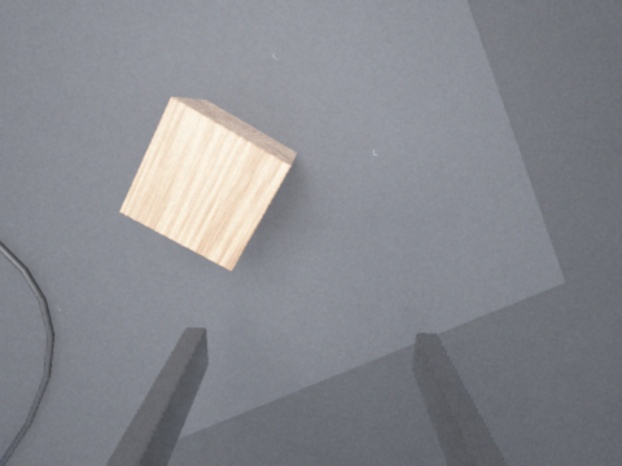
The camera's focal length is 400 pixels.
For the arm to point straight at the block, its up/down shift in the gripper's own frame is 0.056m up.
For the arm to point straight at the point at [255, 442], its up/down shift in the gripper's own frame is 0.101m down.
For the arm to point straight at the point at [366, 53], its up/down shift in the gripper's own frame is 0.102m up.
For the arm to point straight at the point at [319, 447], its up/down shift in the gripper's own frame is 0.103m down.
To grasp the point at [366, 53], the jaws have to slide right.
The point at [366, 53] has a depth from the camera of 0.166m.
